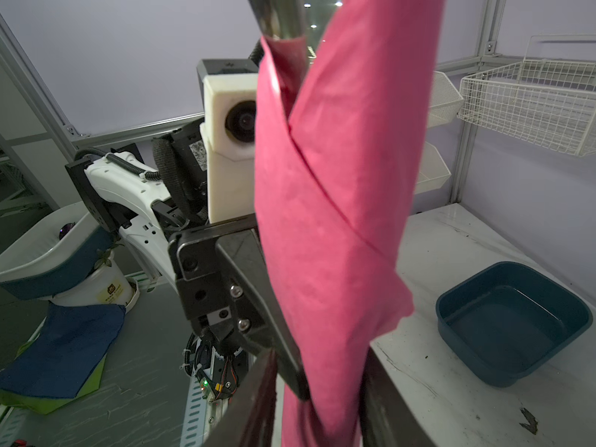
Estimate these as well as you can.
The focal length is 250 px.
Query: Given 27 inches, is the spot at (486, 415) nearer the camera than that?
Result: yes
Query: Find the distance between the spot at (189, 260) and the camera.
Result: about 5.5 inches
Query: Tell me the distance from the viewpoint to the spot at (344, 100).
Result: about 1.7 inches
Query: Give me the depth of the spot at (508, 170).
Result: about 25.3 inches
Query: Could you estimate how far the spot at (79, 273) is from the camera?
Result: about 23.8 inches
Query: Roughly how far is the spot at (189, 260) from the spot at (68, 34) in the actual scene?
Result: about 24.9 inches
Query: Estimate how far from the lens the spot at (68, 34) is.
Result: about 19.6 inches
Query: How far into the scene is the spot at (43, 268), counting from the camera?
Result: about 21.6 inches
